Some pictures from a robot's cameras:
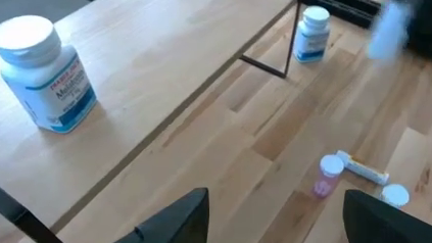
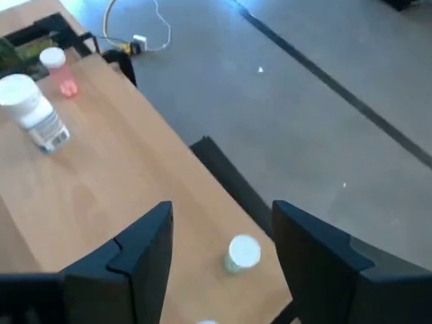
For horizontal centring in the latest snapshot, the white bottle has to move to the right.
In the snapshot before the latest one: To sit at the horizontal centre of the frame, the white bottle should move right.
